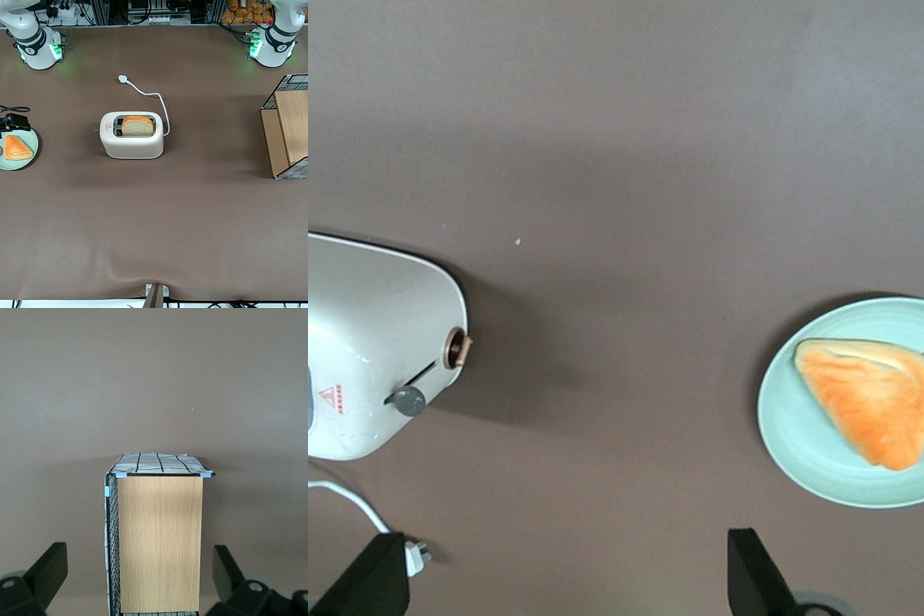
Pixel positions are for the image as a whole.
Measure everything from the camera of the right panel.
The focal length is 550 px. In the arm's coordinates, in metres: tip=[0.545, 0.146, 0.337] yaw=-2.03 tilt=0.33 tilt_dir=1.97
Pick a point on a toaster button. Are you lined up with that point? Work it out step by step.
Toaster button: pixel (410, 403)
Going straight down, the gripper lands at: (683, 257)
Error right in the picture ~ -0.183 m
Error up in the picture ~ -0.079 m
Picture right, in the arm's axes = (cos(yaw), sin(yaw)) = (cos(-2.03), sin(-2.03)) = (-0.443, -0.896)
Picture up, in the arm's axes = (-sin(yaw), cos(yaw)) = (0.896, -0.443)
Move = error right * picture right + error up * picture up = -0.183 * (-0.443, -0.896) + (-0.079) * (0.896, -0.443) = (0.010, 0.199) m
New position = tip + move = (0.545, 0.146) + (0.010, 0.199) = (0.555, 0.345) m
Distance to move = sqrt(0.010**2 + 0.199**2) = 0.199 m
Lined up (within 0.02 m)? 0.199 >= 0.02, so no
